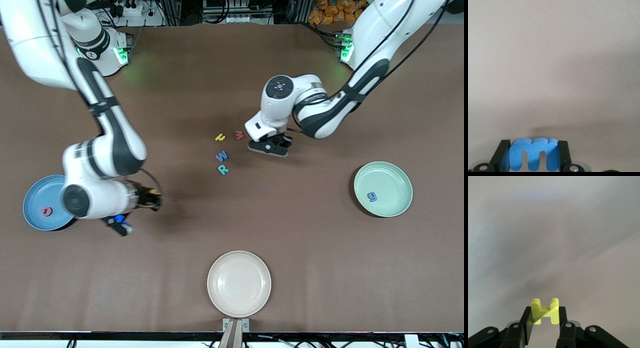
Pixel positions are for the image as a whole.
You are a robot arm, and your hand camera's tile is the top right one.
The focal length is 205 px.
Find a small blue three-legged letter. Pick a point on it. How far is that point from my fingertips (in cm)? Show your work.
Where the fingertips would meet: at (533, 158), depth ~ 16.4 cm
Small blue three-legged letter: at (533, 153), depth ~ 15.2 cm
Ahead = object depth - fingertip depth = 15.2 - 16.4 = -1.2 cm
Right of the fingertips ~ 0.1 cm
Down from the fingertips ~ -0.8 cm
Straight-line distance = sqrt(ahead**2 + right**2 + down**2) = sqrt((-1.2)**2 + 0.1**2 + (-0.8)**2) = 1.4 cm
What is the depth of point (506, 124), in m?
0.182
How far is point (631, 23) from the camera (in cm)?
16.9
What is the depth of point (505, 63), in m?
0.177
